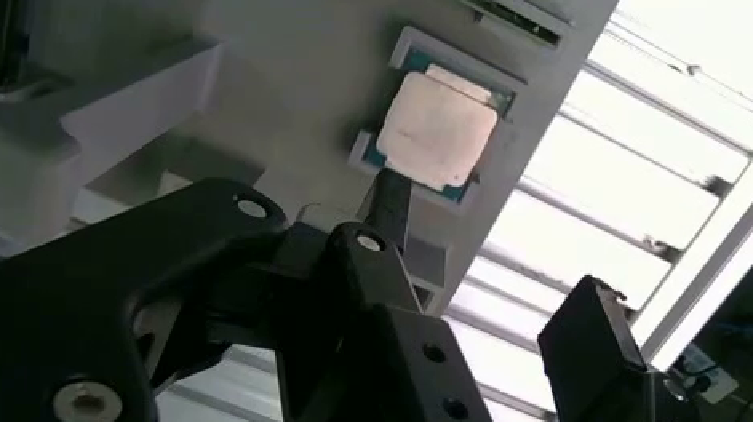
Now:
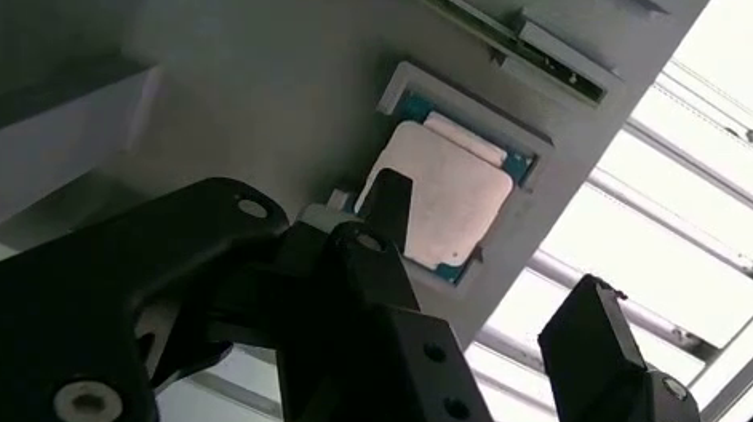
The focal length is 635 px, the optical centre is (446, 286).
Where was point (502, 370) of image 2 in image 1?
[503, 278]
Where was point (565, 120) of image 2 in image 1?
[535, 64]
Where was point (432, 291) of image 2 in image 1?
[440, 209]
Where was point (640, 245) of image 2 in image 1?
[606, 165]
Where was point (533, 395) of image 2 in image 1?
[530, 301]
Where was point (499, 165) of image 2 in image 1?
[486, 102]
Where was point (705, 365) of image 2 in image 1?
[671, 266]
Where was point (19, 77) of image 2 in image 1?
[115, 59]
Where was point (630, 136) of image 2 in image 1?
[589, 75]
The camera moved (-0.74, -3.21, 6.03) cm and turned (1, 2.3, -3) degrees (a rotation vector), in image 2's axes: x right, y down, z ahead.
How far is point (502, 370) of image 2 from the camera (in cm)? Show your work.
Match in image 1: (503, 278)
Lens distortion: small
Without the rotation = (503, 278) rotated by (-1, -2.3, 3) degrees = (477, 291)
Parallax in y = 291 − 370 = -79 px
Pixels from centre = 291 − 286 = 5 px
Depth = (focal length × move down − pixels from centre × move ahead) / parallax = (635 × (-3.21) − 5 × 6.03) / (-79) = (-2038.35 − 30.15) / (-79) = -2068.5 / (-79) = 26.2 cm
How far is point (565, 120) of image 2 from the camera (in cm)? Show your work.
Match in image 1: (535, 64)
Lens distortion: small
Without the rotation = (535, 64) rotated by (-1, -2.3, 3) degrees = (520, 82)
Parallax in x = 520 − 565 = -45 px
Pixels from centre = 520 − 446 = 74 px
Depth = (focal length × move right − pixels from centre × move ahead) / parallax = (635 × (-0.74) − 74 × 6.03) / (-45) = (-469.9 − 446.22) / (-45) = -916.12 / (-45) = 20.4 cm
